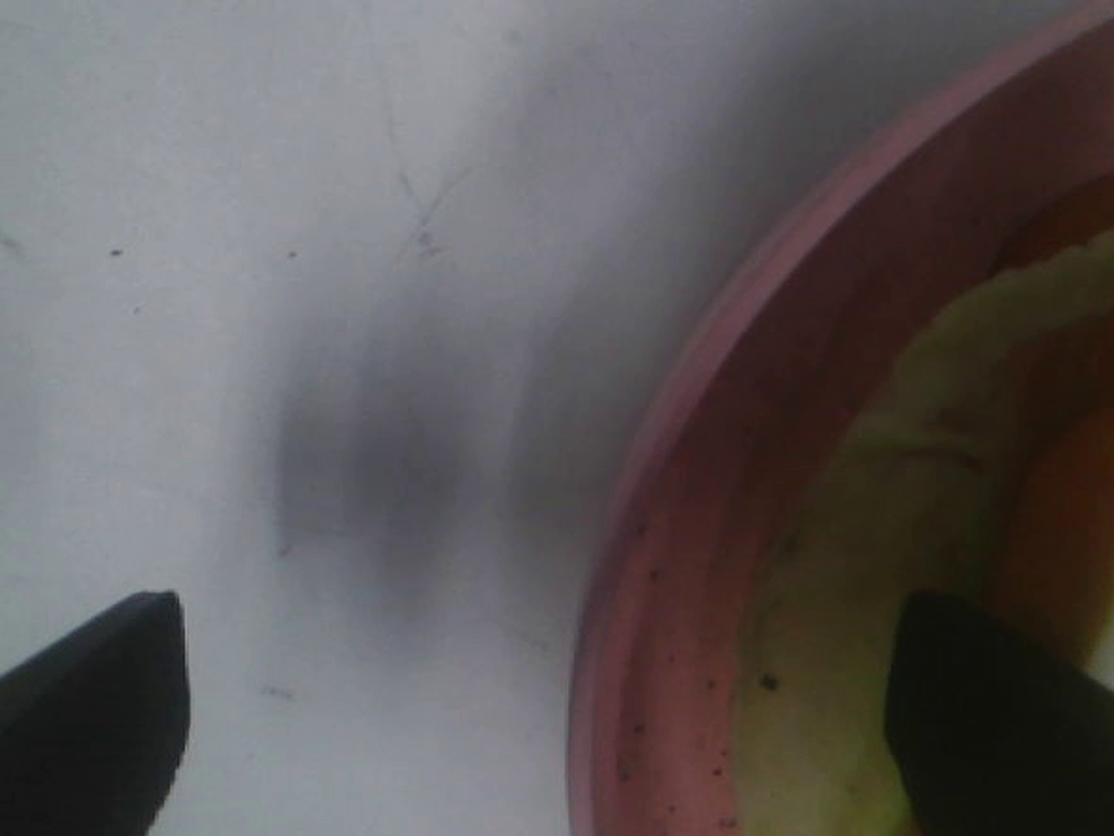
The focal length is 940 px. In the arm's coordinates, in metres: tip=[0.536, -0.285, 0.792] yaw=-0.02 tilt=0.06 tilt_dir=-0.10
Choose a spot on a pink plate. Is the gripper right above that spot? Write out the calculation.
Pink plate: pixel (911, 221)
Where the gripper would land: (524, 512)
Offset right in the image ≈ 0.050 m
Offset up in the image ≈ 0.052 m
Image right, in the arm's axes = (cos(yaw), sin(yaw)) = (cos(-0.02), sin(-0.02)) = (1.000, -0.020)
Image up, in the arm's axes = (-sin(yaw), cos(yaw)) = (0.020, 1.000)
Move = offset right · image right + offset up · image up = 0.050 · (1.000, -0.020) + 0.052 · (0.020, 1.000) = (0.051, 0.051) m
Target = tip + move = (0.536, -0.285) + (0.051, 0.051) = (0.587, -0.234) m
Length of the move = √(0.051² + 0.051²) = 0.072 m
Lined up (within 0.02 m)? 0.072 ≥ 0.02, so no
